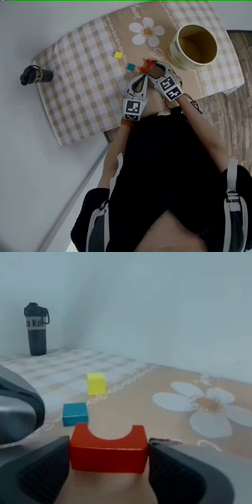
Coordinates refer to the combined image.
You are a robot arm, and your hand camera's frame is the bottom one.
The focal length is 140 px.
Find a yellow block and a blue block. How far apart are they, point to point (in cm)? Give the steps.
Yellow block: pixel (96, 382), depth ≈ 23.4 cm
Blue block: pixel (74, 414), depth ≈ 16.3 cm
Gap across the image ≈ 3.8 cm
Depth gap = 23.4 − 16.3 = 7.1 cm
Straight-line distance = √(gap across the image² + depth gap²) = √(3.8² + 7.1²) = 8.1 cm
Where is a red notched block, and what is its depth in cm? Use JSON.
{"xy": [108, 448], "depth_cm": 10.6}
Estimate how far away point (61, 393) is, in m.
0.244
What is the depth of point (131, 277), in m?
0.440
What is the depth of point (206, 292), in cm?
31.4
